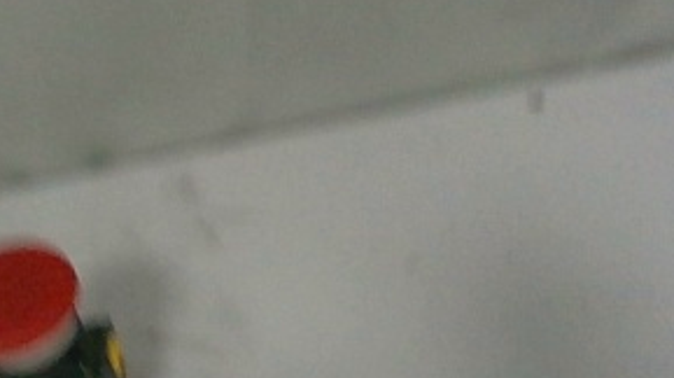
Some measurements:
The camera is 10.4 inches above the table.
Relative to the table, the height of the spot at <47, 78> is 1.9 inches.
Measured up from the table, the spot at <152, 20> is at 2.6 inches.
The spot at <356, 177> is 0.0 inches above the table.
